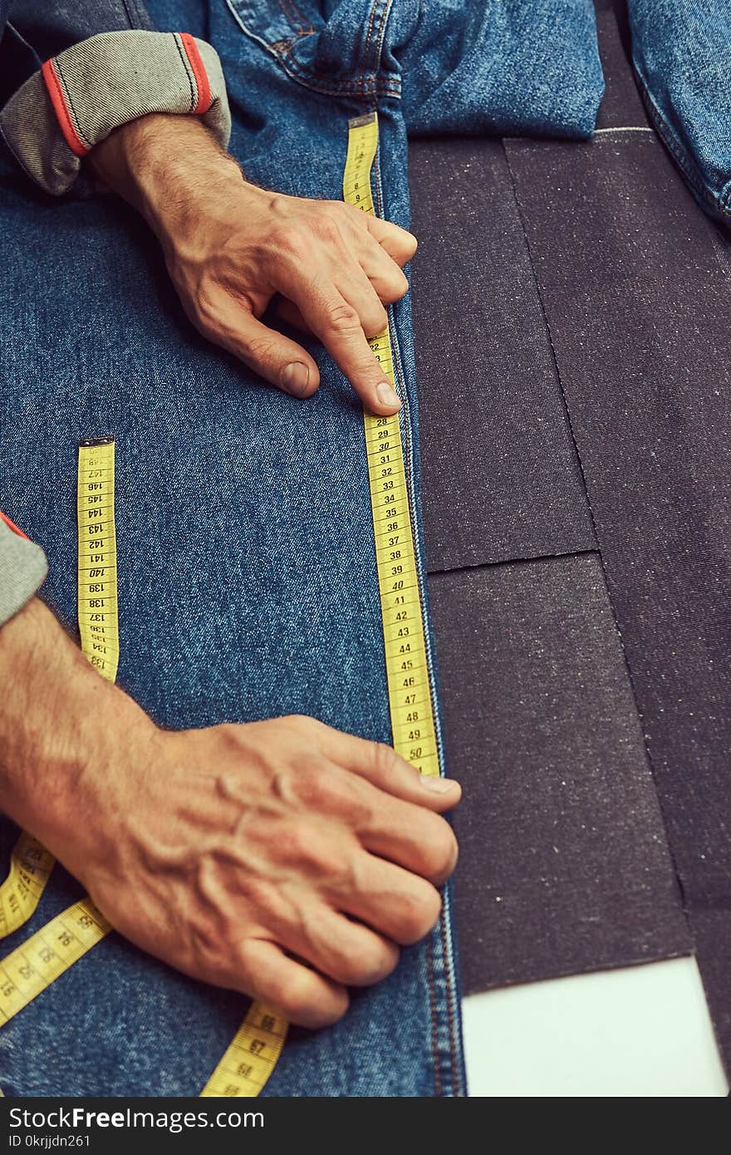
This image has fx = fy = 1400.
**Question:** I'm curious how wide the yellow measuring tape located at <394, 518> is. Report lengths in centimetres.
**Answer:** 2 cm

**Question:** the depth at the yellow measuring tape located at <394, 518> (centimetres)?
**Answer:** 83 cm

